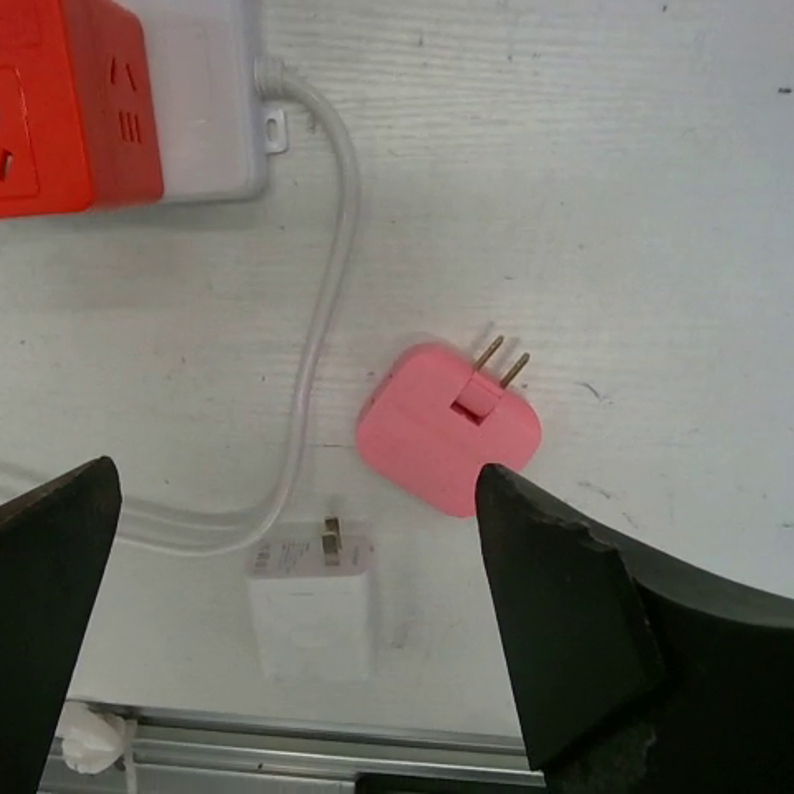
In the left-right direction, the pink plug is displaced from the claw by 5 centimetres to the right.
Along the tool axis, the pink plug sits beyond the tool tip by 8 centimetres.
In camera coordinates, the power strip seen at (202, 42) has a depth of 22 centimetres.
